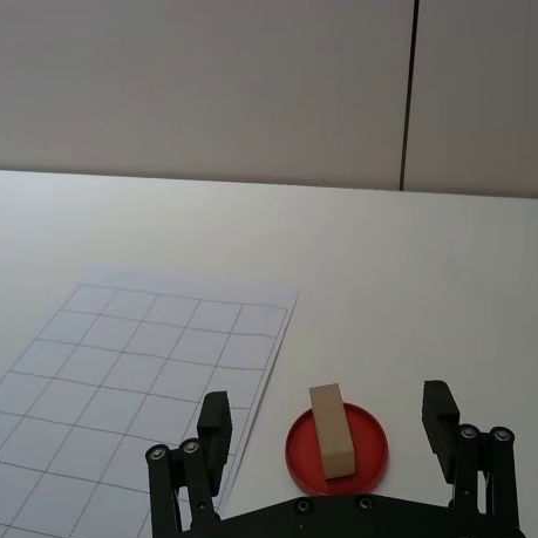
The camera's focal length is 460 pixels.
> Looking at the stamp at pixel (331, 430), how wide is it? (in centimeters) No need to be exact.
2cm
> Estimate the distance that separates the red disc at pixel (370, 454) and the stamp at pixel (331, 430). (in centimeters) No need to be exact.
4cm
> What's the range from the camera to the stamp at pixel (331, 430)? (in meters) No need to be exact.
0.27m
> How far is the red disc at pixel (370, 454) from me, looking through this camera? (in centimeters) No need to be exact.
29cm
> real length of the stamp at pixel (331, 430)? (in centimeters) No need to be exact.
5cm
